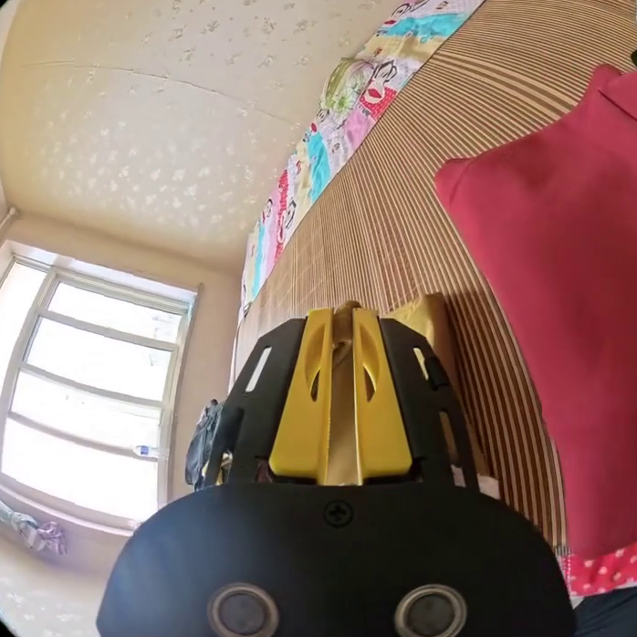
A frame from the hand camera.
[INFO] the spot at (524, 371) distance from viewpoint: 19.7 cm
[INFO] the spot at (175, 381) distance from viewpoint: 175.7 cm
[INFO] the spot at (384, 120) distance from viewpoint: 55.6 cm
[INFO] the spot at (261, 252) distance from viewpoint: 147.6 cm
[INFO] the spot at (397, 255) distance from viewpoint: 41.8 cm
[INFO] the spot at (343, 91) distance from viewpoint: 80.8 cm
